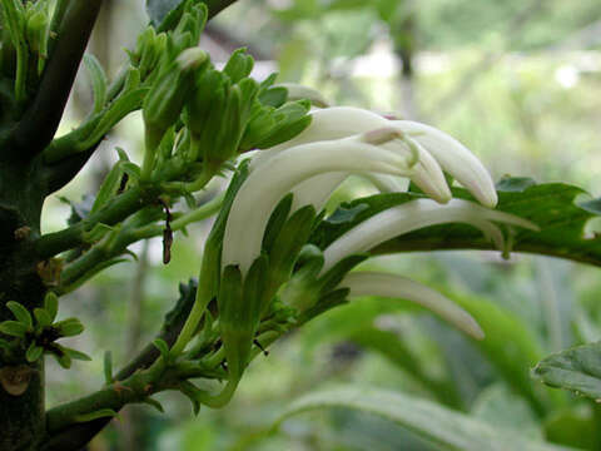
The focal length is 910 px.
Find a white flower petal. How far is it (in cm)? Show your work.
Pixel: (415, 222)
Endpoints: (324, 252), (535, 224)
Size in pixels = √((535 − 324)² + (252 − 224)²) = 213 px
Real size ≈ 6.0 cm
Depth = focal length × real size ÷ size in pixels = 910 × 6.0 ÷ 213 = 25.6 cm
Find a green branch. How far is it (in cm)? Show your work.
Pixel: (122, 244)
Endpoints: (56, 288), (223, 197)
Size in pixels = √((223 − 56)² + (288 − 197)²) = 190 px
Real size ≈ 4.9 cm
Depth = focal length × real size ÷ size in pixels = 910 × 4.9 ÷ 190 = 23.5 cm
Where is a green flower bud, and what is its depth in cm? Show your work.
Pixel: (169, 99)
Endpoints: (143, 176), (194, 48)
Size in pixels = √((194 − 143)² + (176 − 48)²) = 138 px
Real size ≈ 3.1 cm
Depth = focal length × real size ÷ size in pixels = 910 × 3.1 ÷ 138 = 20.4 cm
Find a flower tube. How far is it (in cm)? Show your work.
Pixel: (417, 132)
Endpoints: (312, 122), (490, 177)
Size in pixels = √((490 − 312)² + (177 − 122)²) = 186 px
Real size ≈ 4.6 cm
Depth = focal length × real size ÷ size in pixels = 910 × 4.6 ÷ 186 = 22.5 cm
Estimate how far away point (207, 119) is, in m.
0.210
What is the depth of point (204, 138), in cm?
21.2
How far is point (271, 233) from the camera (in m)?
0.233
